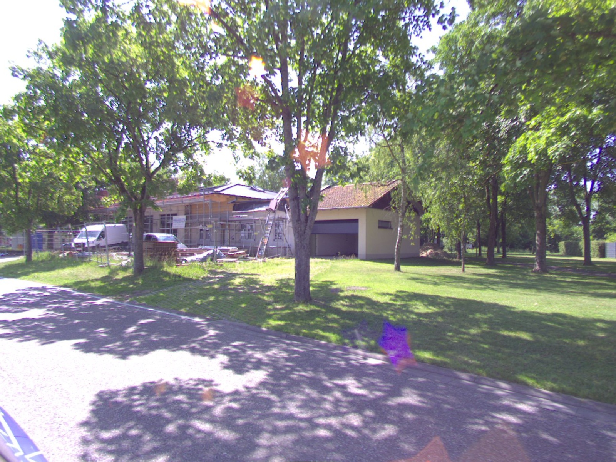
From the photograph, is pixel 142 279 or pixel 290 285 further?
pixel 142 279

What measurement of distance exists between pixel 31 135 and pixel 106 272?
5.26 metres

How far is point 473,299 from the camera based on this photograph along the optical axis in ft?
30.2

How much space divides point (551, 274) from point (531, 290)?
7490 mm

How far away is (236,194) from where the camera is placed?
31.7m

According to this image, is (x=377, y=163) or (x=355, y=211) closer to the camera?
(x=377, y=163)

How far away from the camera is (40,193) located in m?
21.2

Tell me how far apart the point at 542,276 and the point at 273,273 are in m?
11.0

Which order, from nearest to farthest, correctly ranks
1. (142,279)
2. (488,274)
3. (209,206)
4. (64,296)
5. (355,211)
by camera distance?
(64,296), (142,279), (488,274), (355,211), (209,206)

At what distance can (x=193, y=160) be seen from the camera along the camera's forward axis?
17.1m

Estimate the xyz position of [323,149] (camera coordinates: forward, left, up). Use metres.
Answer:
(8.91, -0.36, 1.84)

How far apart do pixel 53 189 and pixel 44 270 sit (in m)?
5.66

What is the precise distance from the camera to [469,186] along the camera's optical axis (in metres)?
17.2

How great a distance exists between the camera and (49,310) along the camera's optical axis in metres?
8.26

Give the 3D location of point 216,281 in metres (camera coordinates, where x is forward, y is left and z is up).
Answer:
(13.11, 3.11, -1.66)

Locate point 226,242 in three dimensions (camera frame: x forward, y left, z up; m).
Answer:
(29.85, 6.31, -0.88)

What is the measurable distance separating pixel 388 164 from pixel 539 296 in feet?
33.2

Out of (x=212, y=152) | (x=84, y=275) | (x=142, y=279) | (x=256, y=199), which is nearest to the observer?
(x=142, y=279)

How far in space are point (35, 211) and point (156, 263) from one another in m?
12.5

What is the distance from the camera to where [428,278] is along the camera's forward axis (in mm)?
13377

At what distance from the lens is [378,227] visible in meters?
25.0

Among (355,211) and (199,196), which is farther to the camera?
(199,196)

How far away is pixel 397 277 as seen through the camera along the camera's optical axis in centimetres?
1334
